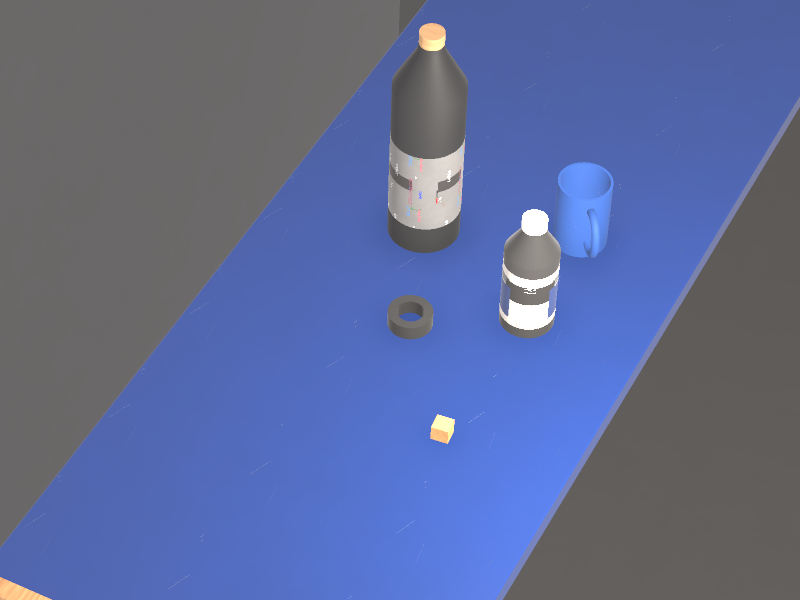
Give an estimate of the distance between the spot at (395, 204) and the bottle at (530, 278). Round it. 0.2 m
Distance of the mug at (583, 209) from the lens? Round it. 3.2 m
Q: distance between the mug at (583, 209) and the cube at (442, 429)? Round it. 0.3 m
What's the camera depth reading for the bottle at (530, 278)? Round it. 3.1 m
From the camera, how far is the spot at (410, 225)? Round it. 3.2 m
